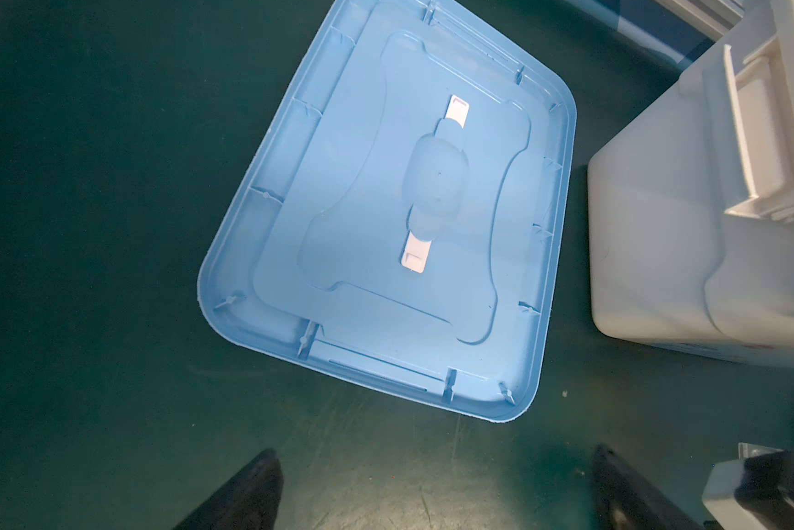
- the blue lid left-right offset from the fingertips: 1 inch to the left
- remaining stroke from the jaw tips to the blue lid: 7 inches
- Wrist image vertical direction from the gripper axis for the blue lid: up
